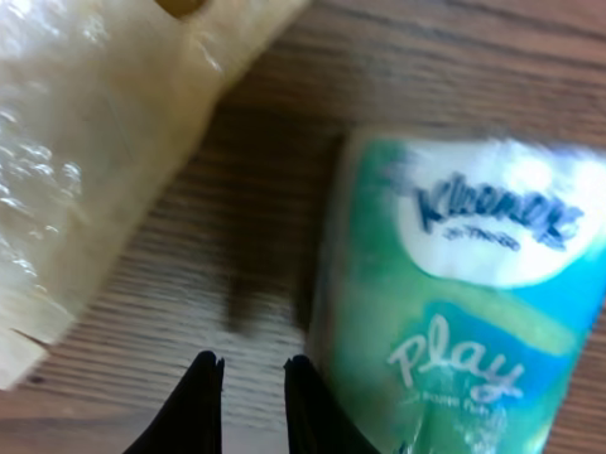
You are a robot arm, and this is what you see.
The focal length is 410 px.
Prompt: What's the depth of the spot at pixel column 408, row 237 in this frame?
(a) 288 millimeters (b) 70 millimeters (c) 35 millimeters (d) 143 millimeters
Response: (b) 70 millimeters

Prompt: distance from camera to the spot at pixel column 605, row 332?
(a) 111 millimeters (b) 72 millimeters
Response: (a) 111 millimeters

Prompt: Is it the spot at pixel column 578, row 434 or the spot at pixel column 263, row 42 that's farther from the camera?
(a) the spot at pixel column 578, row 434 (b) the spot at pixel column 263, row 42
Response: (a) the spot at pixel column 578, row 434

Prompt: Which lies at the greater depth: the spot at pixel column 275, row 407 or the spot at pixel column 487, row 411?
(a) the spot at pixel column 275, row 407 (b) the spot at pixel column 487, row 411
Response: (a) the spot at pixel column 275, row 407

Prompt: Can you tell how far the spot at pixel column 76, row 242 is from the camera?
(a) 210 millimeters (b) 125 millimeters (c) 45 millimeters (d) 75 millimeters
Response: (d) 75 millimeters

